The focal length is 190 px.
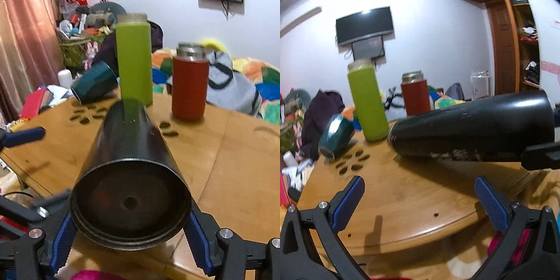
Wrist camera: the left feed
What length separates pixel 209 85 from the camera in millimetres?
512

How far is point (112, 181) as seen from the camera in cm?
10.1

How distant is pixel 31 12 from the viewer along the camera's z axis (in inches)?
50.60

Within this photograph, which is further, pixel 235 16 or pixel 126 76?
pixel 235 16

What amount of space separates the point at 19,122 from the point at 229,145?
0.814m

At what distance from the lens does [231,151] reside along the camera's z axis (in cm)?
24.7

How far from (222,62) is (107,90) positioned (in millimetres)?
447

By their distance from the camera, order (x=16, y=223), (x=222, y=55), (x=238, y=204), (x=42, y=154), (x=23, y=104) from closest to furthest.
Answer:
(x=16, y=223) → (x=238, y=204) → (x=42, y=154) → (x=222, y=55) → (x=23, y=104)

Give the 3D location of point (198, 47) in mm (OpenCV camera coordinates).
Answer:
(91, -142, 255)

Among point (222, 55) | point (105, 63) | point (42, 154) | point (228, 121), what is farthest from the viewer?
point (222, 55)

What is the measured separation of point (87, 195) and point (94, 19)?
2.040 metres

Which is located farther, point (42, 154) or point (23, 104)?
point (23, 104)

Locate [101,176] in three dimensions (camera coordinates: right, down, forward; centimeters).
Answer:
(-2.2, 2.1, 10.2)

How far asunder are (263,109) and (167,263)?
0.590 meters

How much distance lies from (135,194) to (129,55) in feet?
0.893

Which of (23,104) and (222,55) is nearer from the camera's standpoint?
(222,55)

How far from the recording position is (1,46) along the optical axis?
121.7cm

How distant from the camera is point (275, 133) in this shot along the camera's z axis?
29.1 cm

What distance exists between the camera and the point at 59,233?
0.072m

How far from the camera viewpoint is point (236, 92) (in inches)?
19.76

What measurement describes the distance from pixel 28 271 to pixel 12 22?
1.980 metres

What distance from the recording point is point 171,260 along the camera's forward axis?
0.436 ft

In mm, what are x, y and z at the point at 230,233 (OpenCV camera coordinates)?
(43, 42, 71)
